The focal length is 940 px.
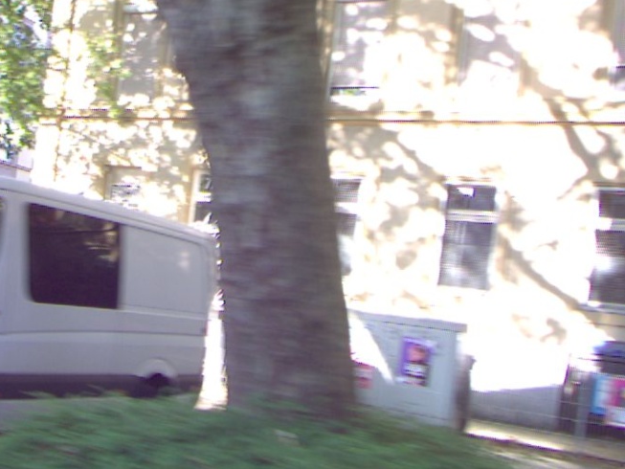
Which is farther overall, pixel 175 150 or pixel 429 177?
pixel 175 150

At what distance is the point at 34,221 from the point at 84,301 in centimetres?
95

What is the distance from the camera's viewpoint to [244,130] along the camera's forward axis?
5.49m

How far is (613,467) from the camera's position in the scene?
40.5 feet

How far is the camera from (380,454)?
547 centimetres

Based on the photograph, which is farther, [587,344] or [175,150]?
[175,150]

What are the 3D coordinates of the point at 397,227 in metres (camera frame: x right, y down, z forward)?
(1.45, -0.10, 17.35)

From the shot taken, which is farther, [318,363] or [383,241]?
[383,241]

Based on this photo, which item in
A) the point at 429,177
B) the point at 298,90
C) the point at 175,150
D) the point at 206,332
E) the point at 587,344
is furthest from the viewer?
the point at 175,150

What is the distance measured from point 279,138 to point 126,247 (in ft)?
11.9

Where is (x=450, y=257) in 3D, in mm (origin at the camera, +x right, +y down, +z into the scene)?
(2319, 422, 17059)

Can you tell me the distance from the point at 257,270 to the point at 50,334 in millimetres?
2754

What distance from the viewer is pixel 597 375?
14.7 meters

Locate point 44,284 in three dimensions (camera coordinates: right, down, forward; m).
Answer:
(-2.21, 0.39, 7.58)

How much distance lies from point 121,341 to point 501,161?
9.81 meters

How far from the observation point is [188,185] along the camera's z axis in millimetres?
19051

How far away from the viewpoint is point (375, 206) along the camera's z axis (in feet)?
57.5

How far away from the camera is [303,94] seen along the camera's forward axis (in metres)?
5.50

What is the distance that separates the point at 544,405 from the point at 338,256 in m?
10.2

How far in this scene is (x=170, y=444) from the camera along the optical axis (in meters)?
5.17

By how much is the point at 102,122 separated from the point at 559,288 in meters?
9.79

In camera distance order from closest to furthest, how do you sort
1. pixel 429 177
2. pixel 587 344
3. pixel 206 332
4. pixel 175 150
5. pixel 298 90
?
1. pixel 298 90
2. pixel 206 332
3. pixel 587 344
4. pixel 429 177
5. pixel 175 150

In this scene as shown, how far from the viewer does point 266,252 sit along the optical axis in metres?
5.59
